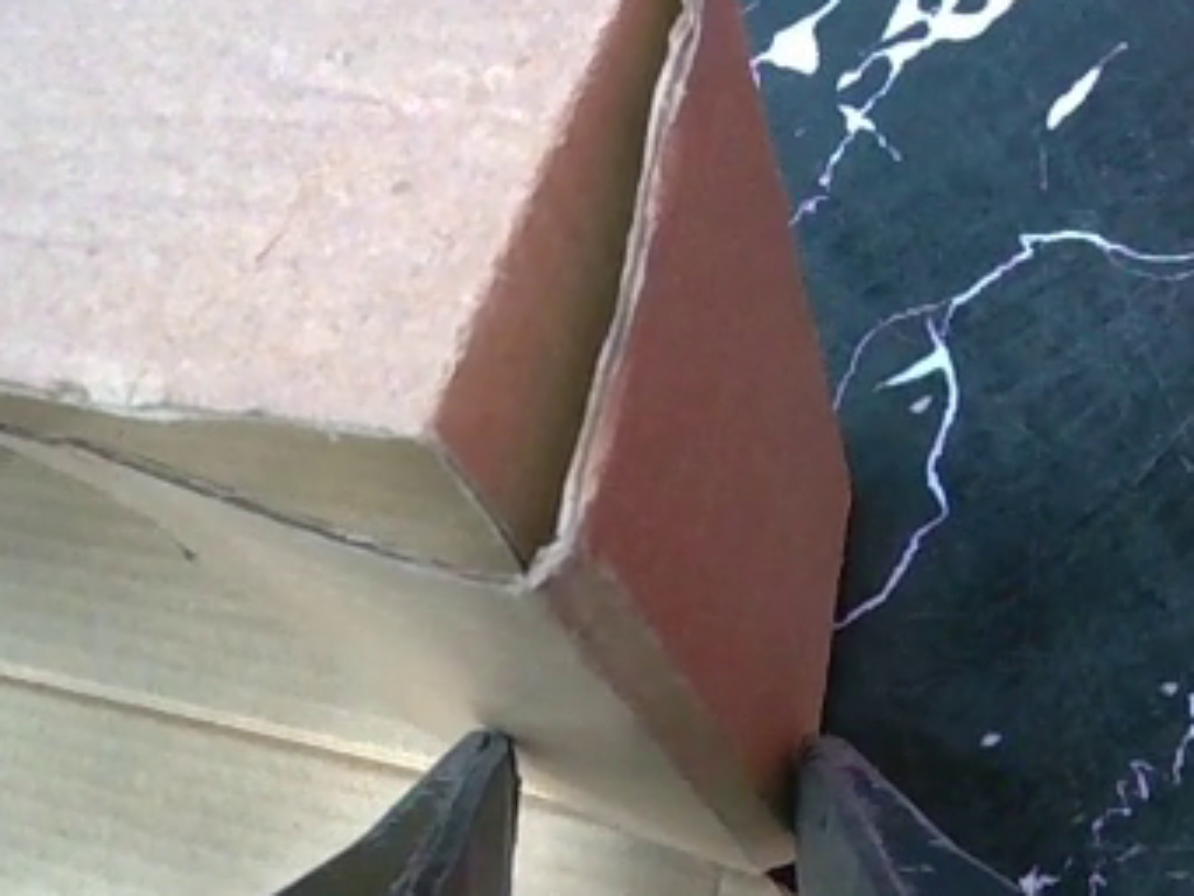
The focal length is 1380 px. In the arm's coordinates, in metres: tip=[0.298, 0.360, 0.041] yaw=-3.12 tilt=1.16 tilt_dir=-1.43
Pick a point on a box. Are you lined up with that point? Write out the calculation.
Box: pixel (197, 358)
Where the gripper would land if lowered vertically: (659, 778)
Gap right in the picture ≈ -0.009 m
Gap up in the picture ≈ 0.016 m
Picture right, in the arm's axes = (cos(yaw), sin(yaw)) = (cos(-3.12), sin(-3.12)) = (-1.000, -0.022)
Picture up, in the arm's axes = (-sin(yaw), cos(yaw)) = (0.022, -1.000)
Move = gap right × picture right + gap up × picture up = -0.009 × (-1.000, -0.022) + 0.016 × (0.022, -1.000) = (0.009, -0.016) m
New position = tip + move = (0.298, 0.360) + (0.009, -0.016) = (0.307, 0.344) m
Length of the move = √(0.009² + (-0.016)²) = 0.018 m
Lined up (within 0.02 m)? 0.018 < 0.02, so yes
